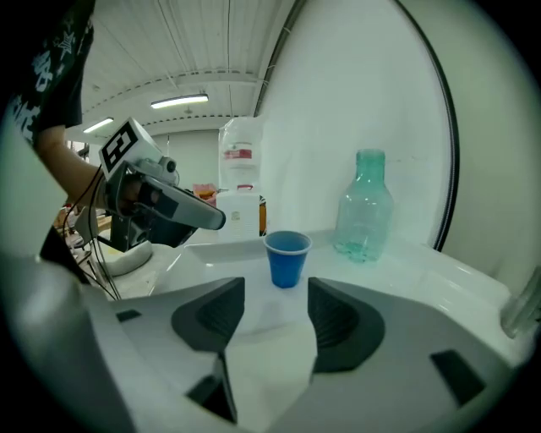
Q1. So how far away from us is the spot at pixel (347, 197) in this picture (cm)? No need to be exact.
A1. Maybe 27 cm.

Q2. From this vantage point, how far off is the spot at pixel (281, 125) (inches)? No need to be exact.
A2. The camera is 44 in from the spot at pixel (281, 125).

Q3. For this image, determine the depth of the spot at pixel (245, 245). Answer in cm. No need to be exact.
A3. The spot at pixel (245, 245) sits about 28 cm away.

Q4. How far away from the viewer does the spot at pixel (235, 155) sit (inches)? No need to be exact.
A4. Roughly 29 in.

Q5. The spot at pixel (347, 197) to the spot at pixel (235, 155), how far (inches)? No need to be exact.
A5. About 28 in apart.

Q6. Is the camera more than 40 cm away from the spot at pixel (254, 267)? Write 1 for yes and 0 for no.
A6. 0

